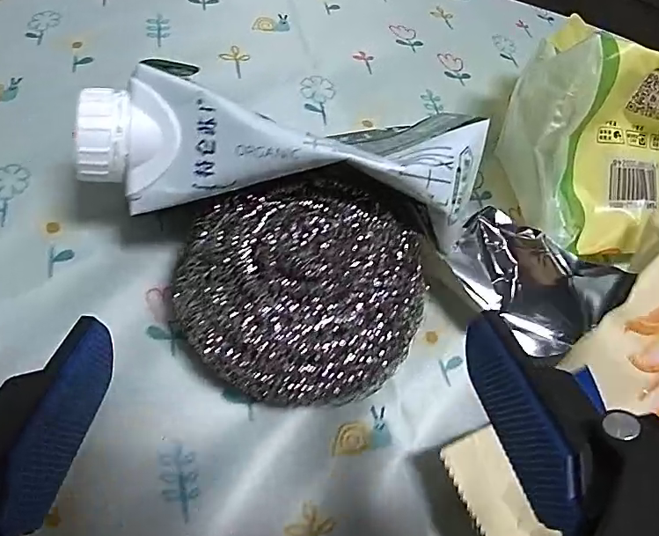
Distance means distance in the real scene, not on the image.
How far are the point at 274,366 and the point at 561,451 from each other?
8.2cm

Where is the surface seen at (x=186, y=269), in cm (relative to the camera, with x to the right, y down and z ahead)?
(-3.9, 0.1, 14.8)

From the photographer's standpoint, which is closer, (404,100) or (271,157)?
(271,157)

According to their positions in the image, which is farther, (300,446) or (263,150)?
(300,446)

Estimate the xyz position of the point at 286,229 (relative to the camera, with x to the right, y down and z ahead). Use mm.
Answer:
(-12, -10, 146)

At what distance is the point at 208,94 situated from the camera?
0.14m

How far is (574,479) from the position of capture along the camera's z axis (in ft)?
0.25

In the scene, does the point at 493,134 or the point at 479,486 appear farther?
the point at 493,134

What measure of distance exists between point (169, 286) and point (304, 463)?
71 millimetres

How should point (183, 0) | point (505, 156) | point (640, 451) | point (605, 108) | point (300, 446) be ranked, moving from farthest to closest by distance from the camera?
point (183, 0)
point (505, 156)
point (605, 108)
point (300, 446)
point (640, 451)

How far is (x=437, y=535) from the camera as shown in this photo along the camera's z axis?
6.06 inches

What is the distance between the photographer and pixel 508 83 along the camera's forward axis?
27.2 cm

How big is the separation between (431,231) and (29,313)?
0.420 feet

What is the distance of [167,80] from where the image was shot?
0.447 ft

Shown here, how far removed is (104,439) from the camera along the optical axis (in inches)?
5.64

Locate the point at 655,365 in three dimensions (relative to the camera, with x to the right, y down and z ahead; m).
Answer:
(0.117, 0.040, 0.168)

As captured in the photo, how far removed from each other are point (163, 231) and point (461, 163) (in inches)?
3.97

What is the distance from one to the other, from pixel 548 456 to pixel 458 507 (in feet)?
0.29

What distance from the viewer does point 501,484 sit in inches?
5.75

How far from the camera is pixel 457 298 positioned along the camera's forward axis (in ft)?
0.65

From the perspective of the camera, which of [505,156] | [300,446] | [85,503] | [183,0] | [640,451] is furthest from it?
[183,0]

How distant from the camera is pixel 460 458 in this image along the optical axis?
15.2cm
